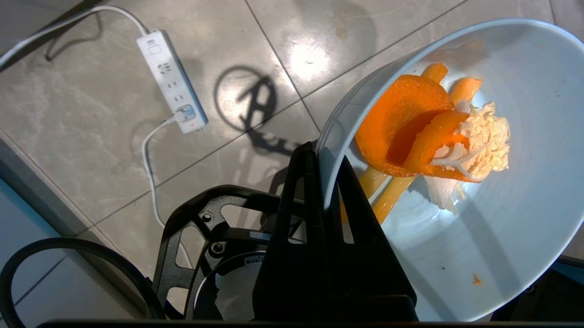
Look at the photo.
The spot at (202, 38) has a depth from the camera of 63.2 cm.
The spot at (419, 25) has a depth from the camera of 66.5 cm.
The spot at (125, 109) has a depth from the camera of 66.2 cm.
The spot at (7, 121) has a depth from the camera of 64.8 cm.
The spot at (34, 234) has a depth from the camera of 61.7 cm.
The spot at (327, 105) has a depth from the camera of 70.6 cm.
